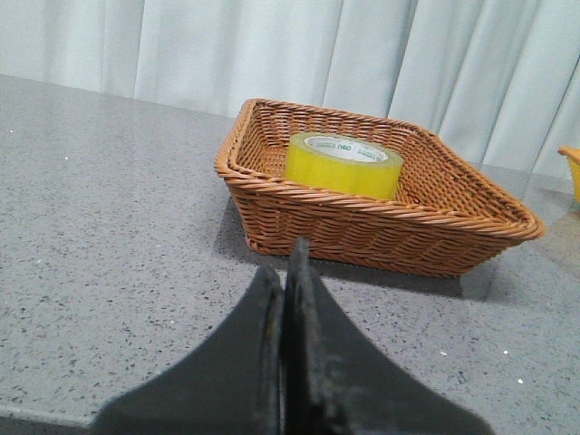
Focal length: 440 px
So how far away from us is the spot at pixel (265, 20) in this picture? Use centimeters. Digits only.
71.3

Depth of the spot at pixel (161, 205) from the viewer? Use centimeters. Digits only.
38.7

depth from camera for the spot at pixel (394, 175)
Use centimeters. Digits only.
40.3

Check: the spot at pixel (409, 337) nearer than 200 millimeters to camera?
no

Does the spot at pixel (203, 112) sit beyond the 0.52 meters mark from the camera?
yes

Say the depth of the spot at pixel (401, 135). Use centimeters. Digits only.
60.5

